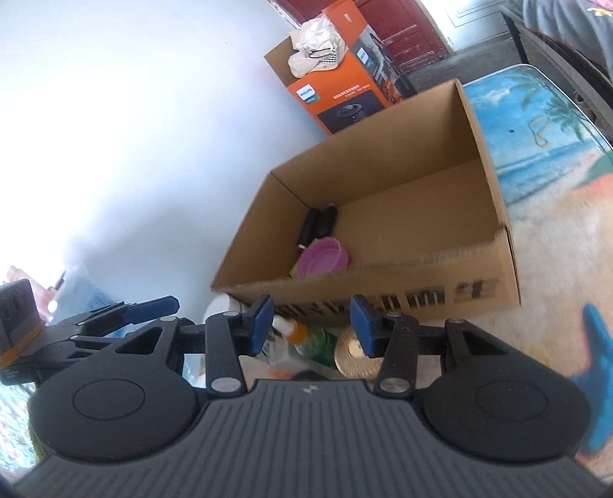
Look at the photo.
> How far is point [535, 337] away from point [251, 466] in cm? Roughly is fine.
roughly 23 cm
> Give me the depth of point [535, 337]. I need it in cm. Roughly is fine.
Looks like 16 cm.
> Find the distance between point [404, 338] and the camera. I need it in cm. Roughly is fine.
It's 8 cm away.
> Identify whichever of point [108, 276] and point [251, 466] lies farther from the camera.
Point [108, 276] is deeper.
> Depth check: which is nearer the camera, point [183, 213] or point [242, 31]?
That would be point [183, 213].
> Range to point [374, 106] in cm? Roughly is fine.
Close to 125 cm.
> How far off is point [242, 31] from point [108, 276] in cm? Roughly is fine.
It's about 144 cm.
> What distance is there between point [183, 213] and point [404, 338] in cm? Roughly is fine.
102 cm
